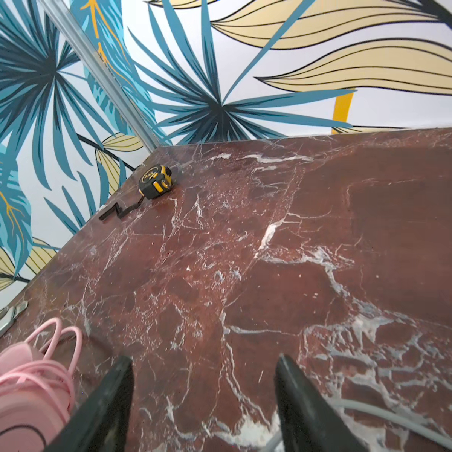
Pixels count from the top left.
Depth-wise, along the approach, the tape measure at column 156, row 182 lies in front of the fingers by 15 inches.
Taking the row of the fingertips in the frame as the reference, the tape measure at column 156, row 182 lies above it.
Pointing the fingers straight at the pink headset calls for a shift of 6 inches to the left and 5 inches down.
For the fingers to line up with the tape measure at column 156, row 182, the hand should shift 3 inches to the left.
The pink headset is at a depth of 8 inches.
